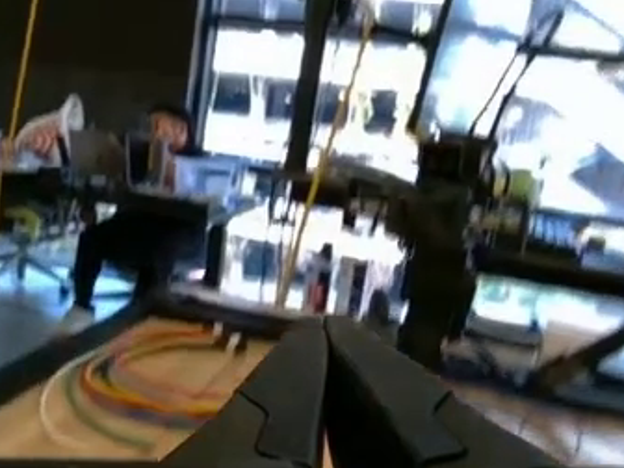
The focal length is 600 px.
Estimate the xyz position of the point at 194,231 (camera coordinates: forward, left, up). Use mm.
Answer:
(2750, 552, 13)

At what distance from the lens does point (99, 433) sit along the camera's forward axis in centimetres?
49.3

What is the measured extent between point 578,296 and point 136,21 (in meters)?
3.03

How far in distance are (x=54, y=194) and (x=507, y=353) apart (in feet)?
6.31

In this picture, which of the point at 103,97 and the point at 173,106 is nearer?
the point at 173,106

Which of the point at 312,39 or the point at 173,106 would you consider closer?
the point at 312,39

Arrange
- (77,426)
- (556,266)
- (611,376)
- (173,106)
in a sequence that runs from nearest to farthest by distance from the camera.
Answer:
(77,426) → (611,376) → (556,266) → (173,106)

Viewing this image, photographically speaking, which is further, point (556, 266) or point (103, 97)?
point (103, 97)

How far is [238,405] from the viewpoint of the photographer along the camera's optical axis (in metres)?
0.07

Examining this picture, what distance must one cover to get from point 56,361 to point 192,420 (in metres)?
0.17

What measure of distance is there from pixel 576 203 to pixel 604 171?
0.679 ft

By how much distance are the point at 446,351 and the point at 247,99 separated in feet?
9.26

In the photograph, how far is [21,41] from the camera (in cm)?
358.4

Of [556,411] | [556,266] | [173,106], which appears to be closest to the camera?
[556,411]

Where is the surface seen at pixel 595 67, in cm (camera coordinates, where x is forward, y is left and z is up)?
(319.6, -142.5, 84.4)

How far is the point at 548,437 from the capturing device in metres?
0.65

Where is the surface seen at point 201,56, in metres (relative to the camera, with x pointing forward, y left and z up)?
(3.420, 0.643, 1.022)

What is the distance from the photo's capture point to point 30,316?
124.52 inches

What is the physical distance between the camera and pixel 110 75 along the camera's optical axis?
352.6 cm

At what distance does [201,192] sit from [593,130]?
2103mm

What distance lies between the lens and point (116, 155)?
2575 mm

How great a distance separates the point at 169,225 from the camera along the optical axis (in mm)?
2806

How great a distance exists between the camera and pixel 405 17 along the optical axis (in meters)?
3.17
